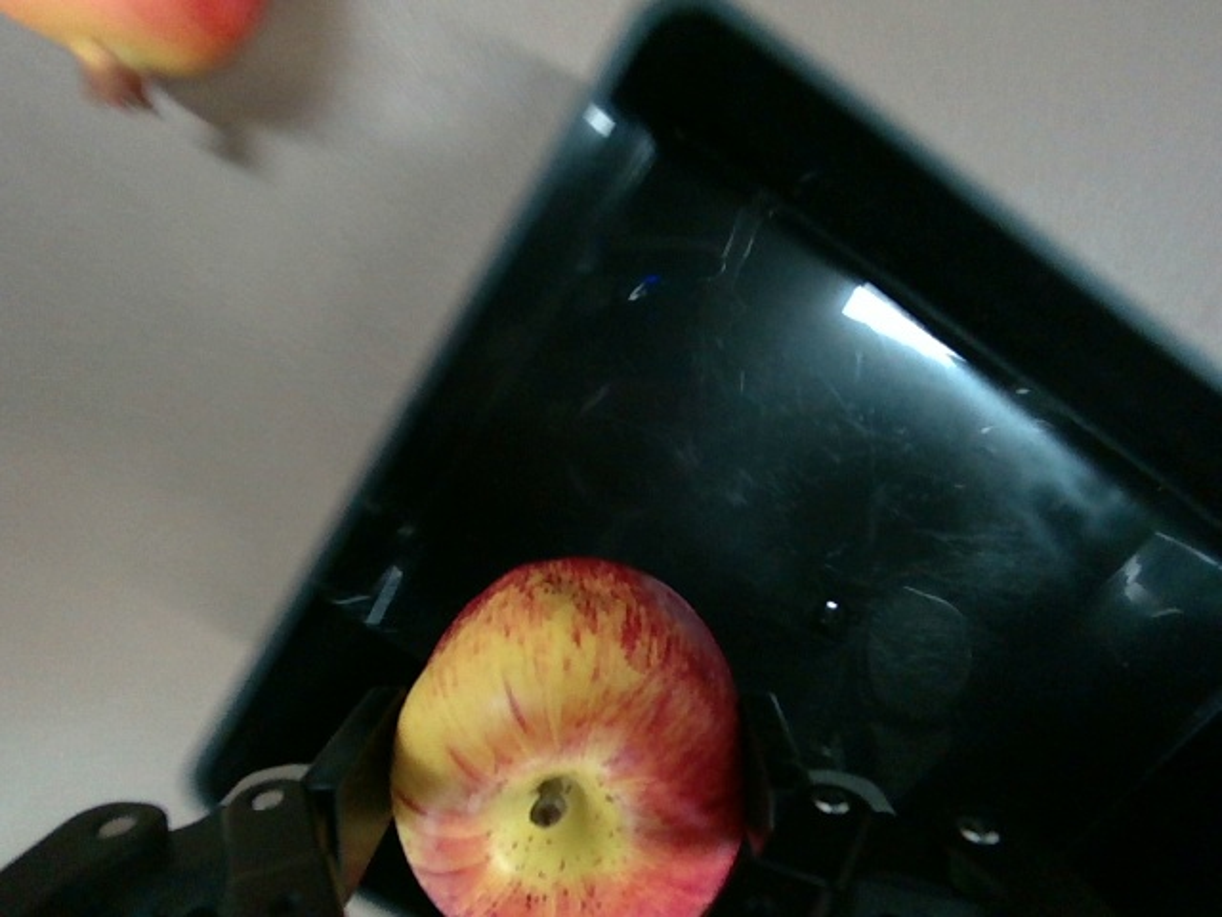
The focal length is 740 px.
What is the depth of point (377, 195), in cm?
25.2
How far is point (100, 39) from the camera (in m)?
0.195
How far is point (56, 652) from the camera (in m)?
0.311
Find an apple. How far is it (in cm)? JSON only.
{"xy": [566, 772], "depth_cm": 13.4}
